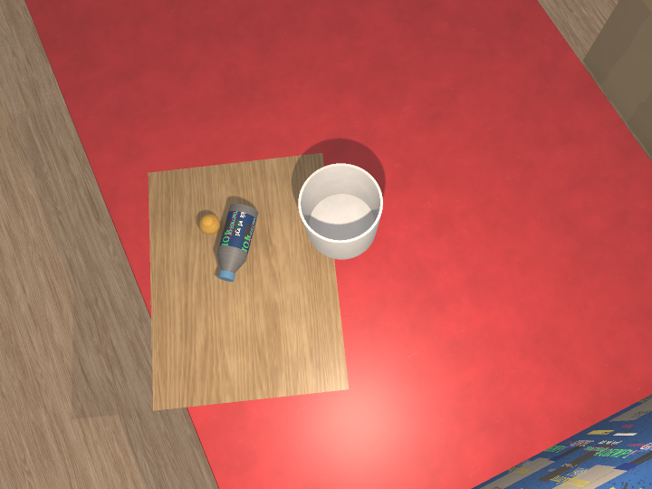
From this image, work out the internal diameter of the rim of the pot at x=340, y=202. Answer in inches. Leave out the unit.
5.4
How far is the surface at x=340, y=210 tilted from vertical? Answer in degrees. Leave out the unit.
90
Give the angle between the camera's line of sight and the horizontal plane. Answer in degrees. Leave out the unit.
73
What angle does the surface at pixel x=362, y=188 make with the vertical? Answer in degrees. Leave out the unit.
3
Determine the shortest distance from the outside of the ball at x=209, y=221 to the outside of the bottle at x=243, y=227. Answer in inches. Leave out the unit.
0.5
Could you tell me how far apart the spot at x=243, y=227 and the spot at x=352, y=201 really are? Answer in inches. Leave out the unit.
8.5
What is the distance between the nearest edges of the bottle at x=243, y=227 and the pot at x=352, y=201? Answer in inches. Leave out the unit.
3.6
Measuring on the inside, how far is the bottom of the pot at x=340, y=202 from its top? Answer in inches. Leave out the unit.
4.7
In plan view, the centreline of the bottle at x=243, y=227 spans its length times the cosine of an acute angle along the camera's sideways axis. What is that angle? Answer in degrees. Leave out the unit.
78
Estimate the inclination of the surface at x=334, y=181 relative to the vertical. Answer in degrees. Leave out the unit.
3
